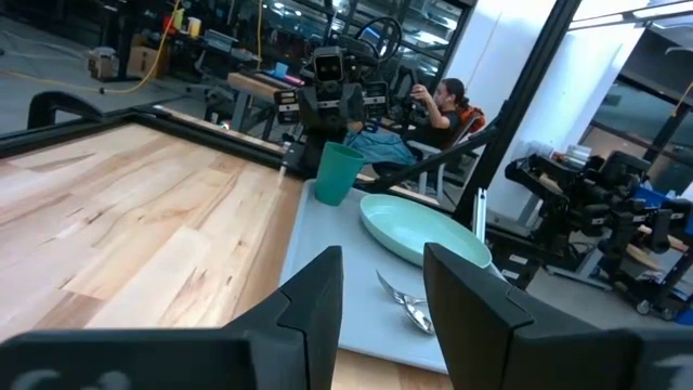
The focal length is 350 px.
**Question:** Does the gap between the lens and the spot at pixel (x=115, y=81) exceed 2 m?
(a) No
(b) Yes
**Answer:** b

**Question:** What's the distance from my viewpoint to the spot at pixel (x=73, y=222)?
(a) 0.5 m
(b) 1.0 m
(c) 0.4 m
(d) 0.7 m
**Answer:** c

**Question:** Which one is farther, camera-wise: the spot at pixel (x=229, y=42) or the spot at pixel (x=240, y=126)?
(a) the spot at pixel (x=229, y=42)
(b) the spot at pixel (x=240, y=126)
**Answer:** a

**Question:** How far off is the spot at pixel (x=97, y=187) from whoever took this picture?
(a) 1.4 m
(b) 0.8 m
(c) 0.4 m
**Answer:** c

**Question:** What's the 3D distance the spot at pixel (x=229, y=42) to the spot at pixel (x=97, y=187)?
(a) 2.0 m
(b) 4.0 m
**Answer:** b

